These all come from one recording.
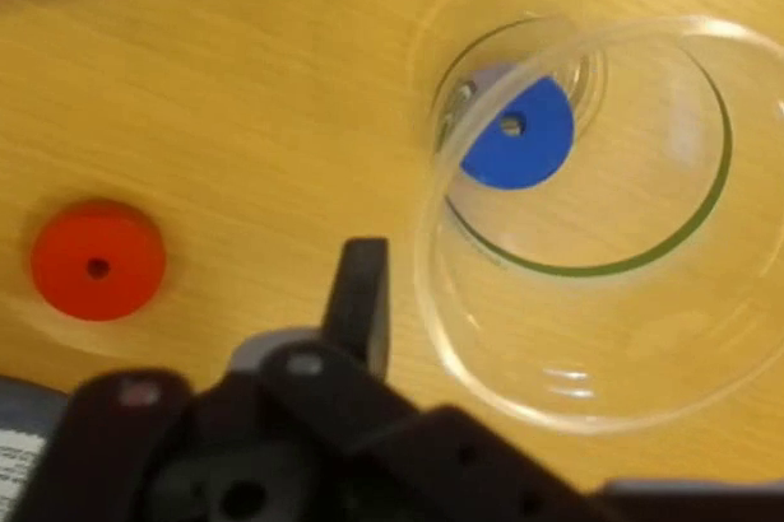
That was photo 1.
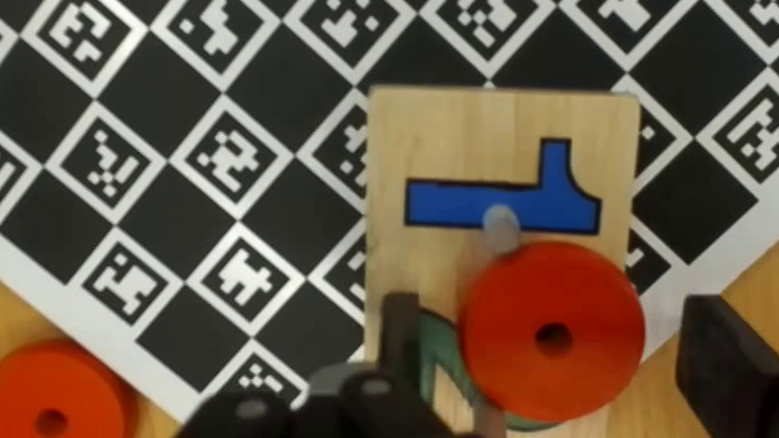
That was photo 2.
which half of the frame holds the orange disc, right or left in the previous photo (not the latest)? left
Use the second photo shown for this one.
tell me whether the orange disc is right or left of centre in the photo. right
